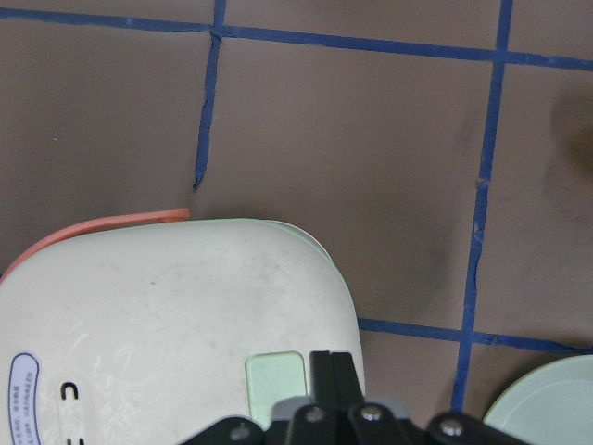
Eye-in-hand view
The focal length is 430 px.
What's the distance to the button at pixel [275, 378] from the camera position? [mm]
It's roughly 189 millimeters from the lens.
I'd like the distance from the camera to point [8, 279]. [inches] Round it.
I'd estimate 8 inches.
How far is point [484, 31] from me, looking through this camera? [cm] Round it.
It's roughly 36 centimeters from the lens.
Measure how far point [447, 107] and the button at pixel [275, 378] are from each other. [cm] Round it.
It comes to 28 centimeters.
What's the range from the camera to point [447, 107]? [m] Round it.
Around 0.37 meters.
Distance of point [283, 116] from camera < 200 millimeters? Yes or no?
No
